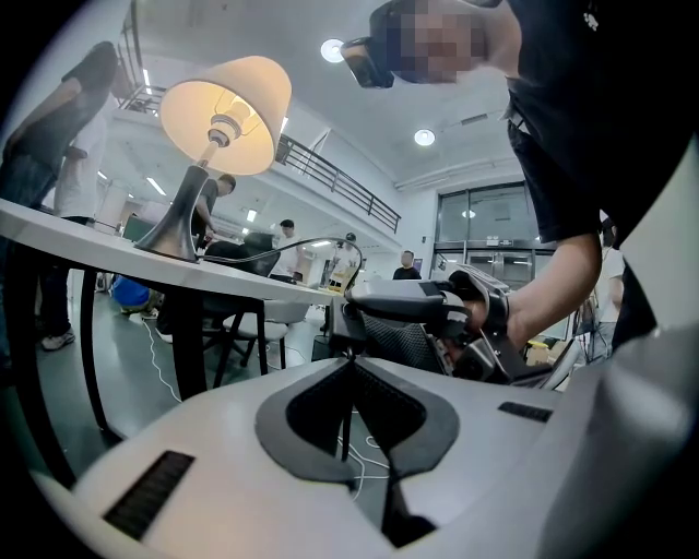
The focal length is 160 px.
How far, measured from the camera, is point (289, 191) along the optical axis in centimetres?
287.0

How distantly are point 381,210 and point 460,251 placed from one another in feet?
8.184

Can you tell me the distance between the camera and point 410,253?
2.588 m

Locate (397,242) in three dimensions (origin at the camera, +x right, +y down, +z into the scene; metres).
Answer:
(1.456, -1.130, 4.907)

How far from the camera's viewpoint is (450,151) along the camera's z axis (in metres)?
3.390

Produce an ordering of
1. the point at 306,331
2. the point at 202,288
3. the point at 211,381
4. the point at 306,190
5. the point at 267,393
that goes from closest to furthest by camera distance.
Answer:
the point at 267,393 < the point at 202,288 < the point at 211,381 < the point at 306,331 < the point at 306,190

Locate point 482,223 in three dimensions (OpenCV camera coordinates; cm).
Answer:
(341.8, -145.7, 347.1)

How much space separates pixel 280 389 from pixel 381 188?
5456 mm

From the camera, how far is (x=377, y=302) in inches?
4.76

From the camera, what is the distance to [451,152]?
340.5 centimetres

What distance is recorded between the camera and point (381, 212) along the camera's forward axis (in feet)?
15.186

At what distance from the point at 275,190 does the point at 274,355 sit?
2900 mm

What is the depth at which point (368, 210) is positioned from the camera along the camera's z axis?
14.022ft

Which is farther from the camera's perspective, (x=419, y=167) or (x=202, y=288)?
(x=419, y=167)

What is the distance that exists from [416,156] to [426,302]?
560.5 centimetres

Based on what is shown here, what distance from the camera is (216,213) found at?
323.0 centimetres

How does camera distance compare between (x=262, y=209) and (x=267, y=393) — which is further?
(x=262, y=209)
